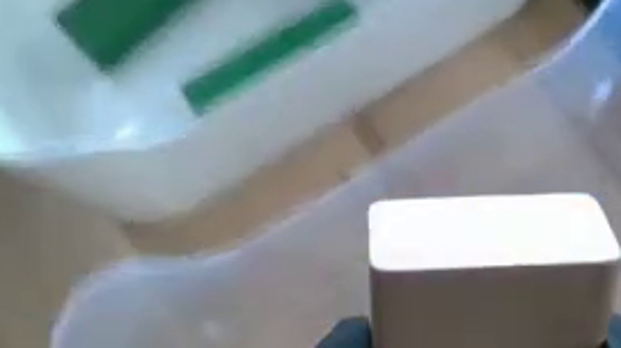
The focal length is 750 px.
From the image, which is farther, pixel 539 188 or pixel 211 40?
pixel 211 40

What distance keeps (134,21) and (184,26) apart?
19mm

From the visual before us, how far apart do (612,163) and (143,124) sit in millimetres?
164

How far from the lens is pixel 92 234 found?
10.35 inches

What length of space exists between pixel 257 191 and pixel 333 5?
0.222 ft

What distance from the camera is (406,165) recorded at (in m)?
0.255

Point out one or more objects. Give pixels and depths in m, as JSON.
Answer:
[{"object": "tan block", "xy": [491, 303], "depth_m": 0.085}]

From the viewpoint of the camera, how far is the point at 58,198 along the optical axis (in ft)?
0.886

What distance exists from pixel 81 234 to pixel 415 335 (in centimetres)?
19.7

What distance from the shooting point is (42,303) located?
0.841 feet

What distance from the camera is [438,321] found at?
0.285ft

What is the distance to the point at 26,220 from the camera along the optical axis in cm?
26.9

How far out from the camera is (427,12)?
234 millimetres

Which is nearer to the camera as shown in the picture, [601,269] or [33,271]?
[601,269]

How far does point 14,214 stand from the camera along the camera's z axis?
0.886 ft

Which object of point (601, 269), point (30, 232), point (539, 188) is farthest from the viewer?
point (30, 232)

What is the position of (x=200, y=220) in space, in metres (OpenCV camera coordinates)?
(-0.037, 0.016, 0.259)

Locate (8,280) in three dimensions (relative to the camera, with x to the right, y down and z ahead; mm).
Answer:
(-101, 36, 261)
